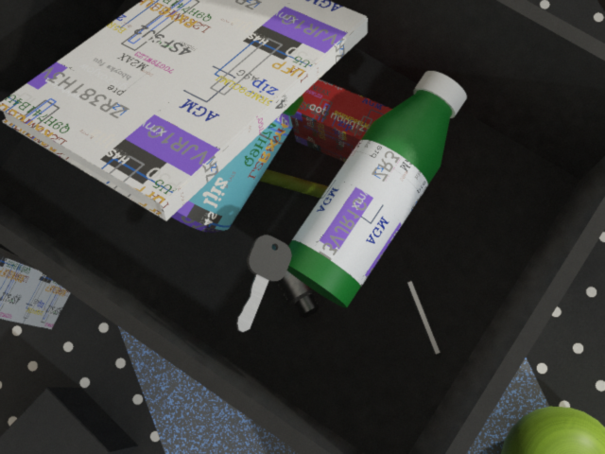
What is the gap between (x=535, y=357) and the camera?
1.829 ft

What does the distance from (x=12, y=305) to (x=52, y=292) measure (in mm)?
50

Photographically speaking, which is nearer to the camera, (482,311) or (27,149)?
(482,311)

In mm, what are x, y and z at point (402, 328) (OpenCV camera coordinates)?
(69, 71, 564)

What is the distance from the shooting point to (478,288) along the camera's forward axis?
566 mm

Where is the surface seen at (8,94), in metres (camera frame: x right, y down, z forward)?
(-0.205, -0.093, 0.565)

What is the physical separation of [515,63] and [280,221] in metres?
0.20

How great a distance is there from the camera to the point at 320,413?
556mm

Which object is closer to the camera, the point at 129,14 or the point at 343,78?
the point at 129,14

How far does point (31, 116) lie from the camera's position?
1.406 feet

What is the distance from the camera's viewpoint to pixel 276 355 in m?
0.57

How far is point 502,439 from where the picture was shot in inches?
21.56

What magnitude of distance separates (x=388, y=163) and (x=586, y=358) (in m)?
0.21

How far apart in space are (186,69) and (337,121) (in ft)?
0.38

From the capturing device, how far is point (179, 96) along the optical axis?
1.429 feet

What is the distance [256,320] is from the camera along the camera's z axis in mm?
572

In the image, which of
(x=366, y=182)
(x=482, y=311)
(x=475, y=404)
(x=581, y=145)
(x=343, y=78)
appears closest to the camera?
(x=475, y=404)
